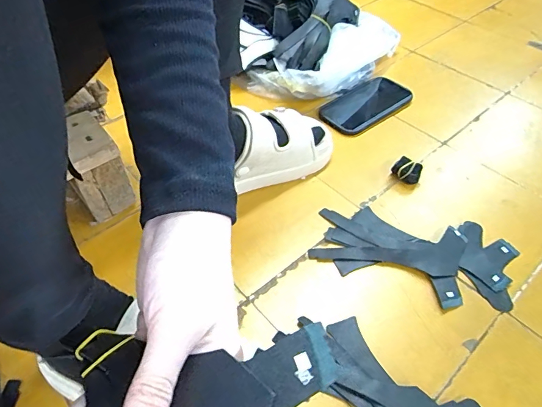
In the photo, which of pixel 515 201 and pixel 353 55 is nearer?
pixel 515 201

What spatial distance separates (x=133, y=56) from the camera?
9.71 inches

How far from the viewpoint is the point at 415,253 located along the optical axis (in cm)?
49.5

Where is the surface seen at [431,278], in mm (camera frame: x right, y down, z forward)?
(185, 86, 472)

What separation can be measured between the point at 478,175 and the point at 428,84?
0.729 ft

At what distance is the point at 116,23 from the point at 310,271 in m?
0.338

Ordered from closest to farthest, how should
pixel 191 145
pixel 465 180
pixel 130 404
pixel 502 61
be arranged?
pixel 130 404, pixel 191 145, pixel 465 180, pixel 502 61

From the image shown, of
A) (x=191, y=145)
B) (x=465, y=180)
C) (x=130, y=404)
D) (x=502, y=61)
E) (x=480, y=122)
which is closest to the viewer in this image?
(x=130, y=404)

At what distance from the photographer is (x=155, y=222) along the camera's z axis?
228 millimetres

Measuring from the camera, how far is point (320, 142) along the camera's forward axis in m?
0.590

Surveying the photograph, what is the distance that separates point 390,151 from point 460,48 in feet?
1.135

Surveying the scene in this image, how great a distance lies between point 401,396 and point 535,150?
0.447 metres

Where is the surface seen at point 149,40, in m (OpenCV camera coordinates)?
(-0.073, -0.098, 0.245)

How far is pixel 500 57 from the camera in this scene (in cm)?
79.0

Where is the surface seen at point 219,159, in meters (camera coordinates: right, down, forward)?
(-0.029, -0.025, 0.230)

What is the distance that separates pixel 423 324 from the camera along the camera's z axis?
1.451 ft

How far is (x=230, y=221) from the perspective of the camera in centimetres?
22.9

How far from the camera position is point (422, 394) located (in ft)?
1.276

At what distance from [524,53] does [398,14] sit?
28.9 cm

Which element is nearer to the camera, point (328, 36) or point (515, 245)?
point (515, 245)

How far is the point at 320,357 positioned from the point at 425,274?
1.100 feet

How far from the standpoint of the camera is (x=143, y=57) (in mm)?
245

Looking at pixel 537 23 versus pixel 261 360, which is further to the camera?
pixel 537 23
